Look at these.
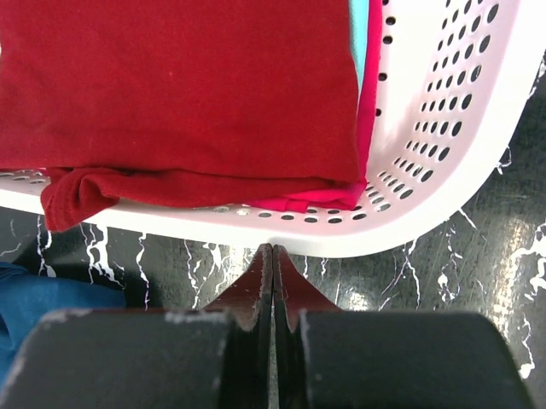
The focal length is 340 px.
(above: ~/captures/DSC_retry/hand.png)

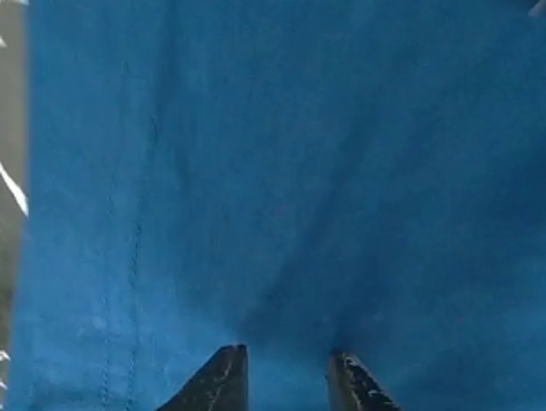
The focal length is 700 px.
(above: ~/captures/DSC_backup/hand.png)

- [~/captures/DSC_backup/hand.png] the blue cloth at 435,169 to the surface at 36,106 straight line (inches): 3.3
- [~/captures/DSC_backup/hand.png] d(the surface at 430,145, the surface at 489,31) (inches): 0.9
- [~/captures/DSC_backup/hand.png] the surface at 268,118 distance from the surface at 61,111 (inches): 1.8
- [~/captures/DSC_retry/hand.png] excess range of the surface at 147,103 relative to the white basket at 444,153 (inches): 1.9
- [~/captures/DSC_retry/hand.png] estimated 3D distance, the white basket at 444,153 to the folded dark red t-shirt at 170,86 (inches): 5.8
